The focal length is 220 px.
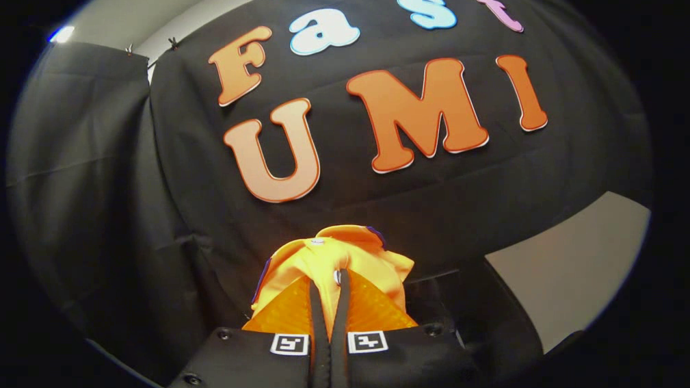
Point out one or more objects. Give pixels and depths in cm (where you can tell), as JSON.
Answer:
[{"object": "bunched orange-yellow cloth garment", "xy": [337, 256]}, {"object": "black cloth wall", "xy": [160, 202], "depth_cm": 61.6}]

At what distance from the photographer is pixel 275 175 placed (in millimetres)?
676

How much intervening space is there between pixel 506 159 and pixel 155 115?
1.379m

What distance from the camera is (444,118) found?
0.568m

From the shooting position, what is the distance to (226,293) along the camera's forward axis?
2.307 ft

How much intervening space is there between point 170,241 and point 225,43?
93.1cm

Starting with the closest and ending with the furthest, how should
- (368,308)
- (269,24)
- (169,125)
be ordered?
(368,308)
(269,24)
(169,125)

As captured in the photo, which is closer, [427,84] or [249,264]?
[427,84]

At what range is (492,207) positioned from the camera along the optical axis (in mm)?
609

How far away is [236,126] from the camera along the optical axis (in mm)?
657

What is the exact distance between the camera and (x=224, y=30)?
56.2 cm

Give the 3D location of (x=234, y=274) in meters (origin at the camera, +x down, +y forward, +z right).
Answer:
(0.375, 0.733, -0.424)

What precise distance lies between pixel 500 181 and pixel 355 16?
0.804 m

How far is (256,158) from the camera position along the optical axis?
0.670 metres

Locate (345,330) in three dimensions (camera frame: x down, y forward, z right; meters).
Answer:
(0.071, 0.081, 0.002)

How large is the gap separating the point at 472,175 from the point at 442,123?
20.5 cm

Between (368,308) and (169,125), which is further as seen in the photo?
(169,125)

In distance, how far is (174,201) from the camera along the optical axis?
2.163 ft
